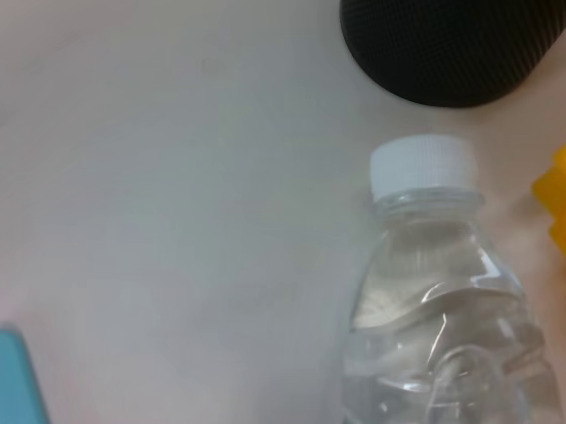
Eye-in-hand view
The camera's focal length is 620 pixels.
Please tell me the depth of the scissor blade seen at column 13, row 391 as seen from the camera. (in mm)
It's 198mm away.

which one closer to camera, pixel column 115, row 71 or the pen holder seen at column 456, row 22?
That's the pen holder seen at column 456, row 22.

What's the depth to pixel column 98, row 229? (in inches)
I'd say 8.5in.

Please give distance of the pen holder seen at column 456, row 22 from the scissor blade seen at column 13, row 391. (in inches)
6.9in

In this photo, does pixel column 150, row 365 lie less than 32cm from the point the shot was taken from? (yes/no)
yes

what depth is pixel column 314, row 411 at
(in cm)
The depth is 20.1cm.

